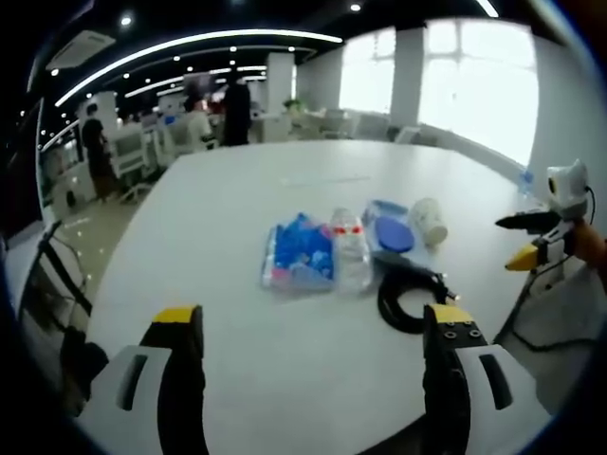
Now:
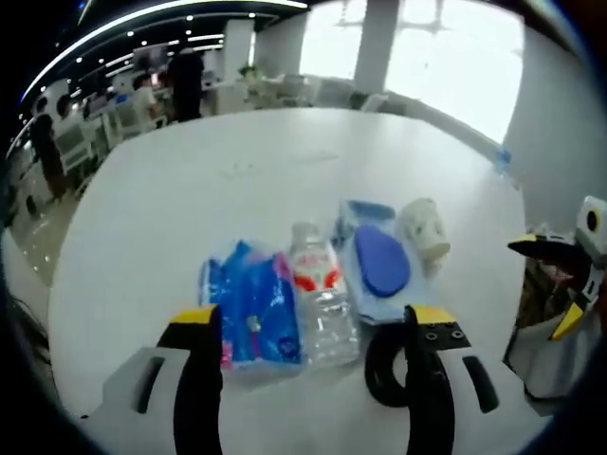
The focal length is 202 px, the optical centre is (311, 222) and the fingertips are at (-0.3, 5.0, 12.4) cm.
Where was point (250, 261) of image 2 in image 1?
[304, 227]
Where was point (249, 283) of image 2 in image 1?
[302, 243]
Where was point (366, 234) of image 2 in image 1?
[384, 220]
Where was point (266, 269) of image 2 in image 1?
[313, 235]
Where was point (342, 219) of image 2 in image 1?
[368, 210]
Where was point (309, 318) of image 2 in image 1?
[341, 256]
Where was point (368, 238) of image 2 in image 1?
[385, 222]
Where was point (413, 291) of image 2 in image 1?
[415, 255]
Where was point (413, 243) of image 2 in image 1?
[420, 228]
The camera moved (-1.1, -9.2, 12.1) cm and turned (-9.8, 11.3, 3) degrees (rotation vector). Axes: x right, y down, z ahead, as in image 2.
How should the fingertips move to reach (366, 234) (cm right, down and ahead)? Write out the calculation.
Match in image 1: (384, 220)
Lens distortion: small
Without the rotation = (384, 220) rotated by (9.8, -11.3, -3) degrees = (341, 183)
Shift in y = 183 - 234 = -51 px
Pixels from centre = 183 - 222 = -39 px
Depth = (focal length × move down - pixels from centre × move ahead) / shift = (202 × (-9.2) - (-39) × 12.1) / (-51) = (-1858.4 - (-471.9)) / (-51) = -1386.5 / (-51) = 27.2 cm
Right of the camera ≈ 7.6 cm
Down from the camera ≈ 1.6 cm
From the fingertips = (right, down, depth) - fingertips = (7.6, 1.6, 27.2) - (-0.3, 5.0, 12.4) = (7.9, -3.4, 14.8) cm
Between the fingers? no
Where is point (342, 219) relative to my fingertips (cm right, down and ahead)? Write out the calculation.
Match in image 1: (368, 210)
Lens distortion: small
Without the rotation = (368, 210) rotated by (9.8, -11.3, -3) degrees = (326, 174)
Shift in y = 174 - 219 = -45 px
Pixels from centre = 174 - 222 = -48 px
Depth = (focal length × move down - pixels from centre × move ahead) / shift = (202 × (-9.2) - (-48) × 12.1) / (-45) = (-1858.4 - (-580.8)) / (-45) = -1277.6 / (-45) = 28.4 cm
Right of the camera = (x - centre x) × depth / focal length = (342 - 311) × 28.4 / 202 = 4.4 cm
Down from the camera = (y - centre y) × depth / focal length = (219 - 222) × 28.4 / 202 = -0.4 cm
From the fingertips = (right, down, depth) - fingertips = (4.4, -0.4, 28.4) - (-0.3, 5.0, 12.4) = (4.7, -5.4, 16.0) cm
Between the fingers? no
